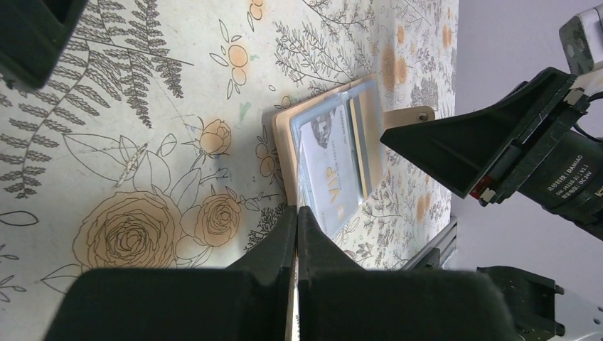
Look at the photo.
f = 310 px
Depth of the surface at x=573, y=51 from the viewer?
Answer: The camera is 22.6 centimetres from the surface at x=573, y=51.
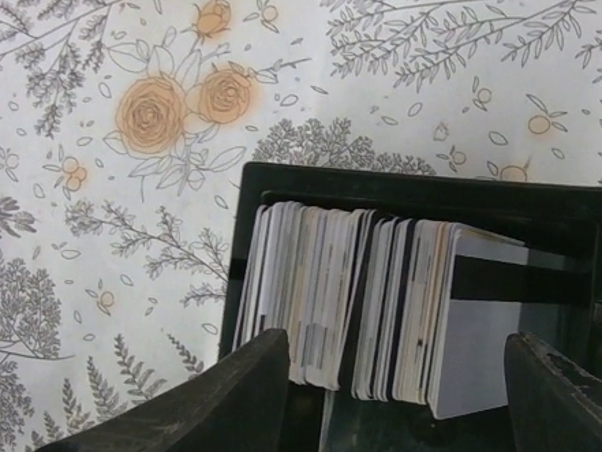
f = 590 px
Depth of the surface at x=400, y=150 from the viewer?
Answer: The camera is 25.7 centimetres from the surface at x=400, y=150.
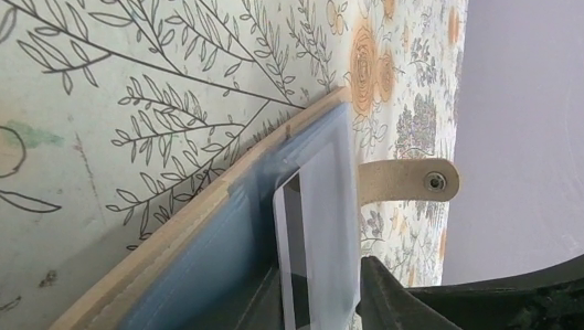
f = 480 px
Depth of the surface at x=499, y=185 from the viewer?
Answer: The camera is 58.1 centimetres from the surface at x=499, y=185.
